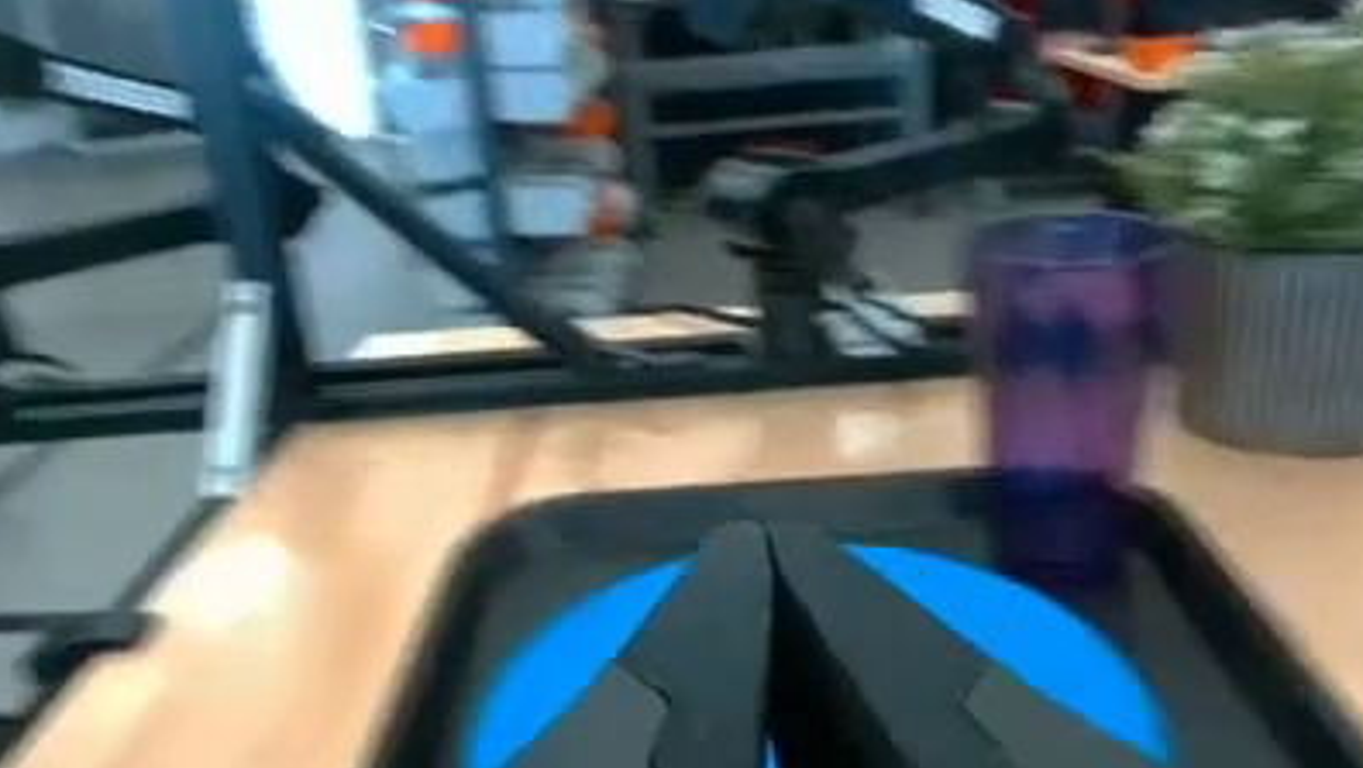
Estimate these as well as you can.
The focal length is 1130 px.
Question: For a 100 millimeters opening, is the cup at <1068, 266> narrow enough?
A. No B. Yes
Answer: B

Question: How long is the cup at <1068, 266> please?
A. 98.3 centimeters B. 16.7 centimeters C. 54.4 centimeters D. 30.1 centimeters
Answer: B

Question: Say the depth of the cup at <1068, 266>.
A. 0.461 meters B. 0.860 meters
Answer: A

